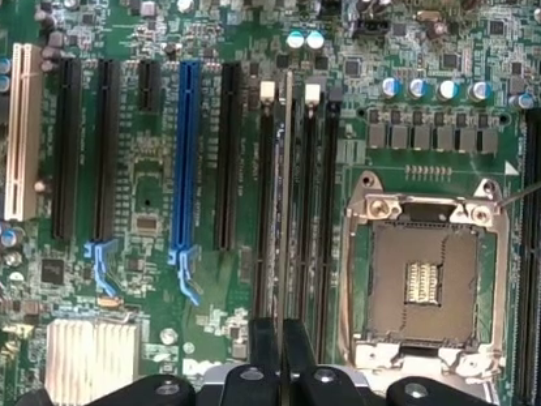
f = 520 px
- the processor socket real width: 0.079 m
